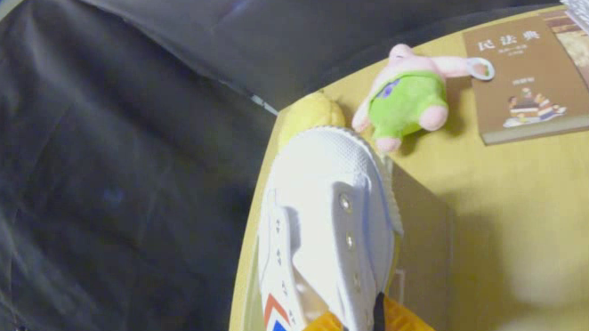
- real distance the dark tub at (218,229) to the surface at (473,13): not in the image
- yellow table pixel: (556,235)
